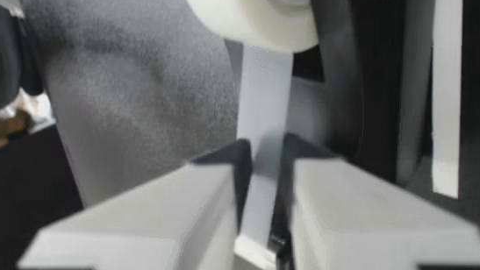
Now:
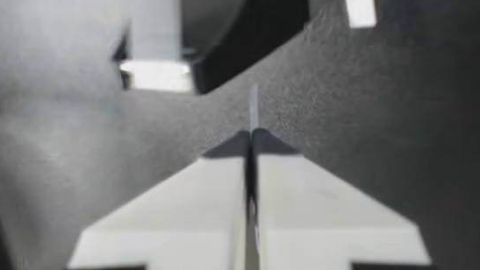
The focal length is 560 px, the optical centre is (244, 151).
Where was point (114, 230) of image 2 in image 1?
on the gripper
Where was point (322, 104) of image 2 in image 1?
hidden
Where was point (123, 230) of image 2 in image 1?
on the gripper
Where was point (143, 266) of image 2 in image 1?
on the gripper
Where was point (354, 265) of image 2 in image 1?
on the gripper
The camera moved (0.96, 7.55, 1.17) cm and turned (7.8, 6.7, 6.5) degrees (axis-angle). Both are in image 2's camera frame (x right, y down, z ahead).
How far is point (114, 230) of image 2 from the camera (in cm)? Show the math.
Same point in image 1: it moves with the camera, so can't triangulate
Depth by eye ≈ 6.8 cm
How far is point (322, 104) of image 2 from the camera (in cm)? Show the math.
Same point in image 1: hidden, so can't triangulate
Depth by eye ≈ 20.3 cm
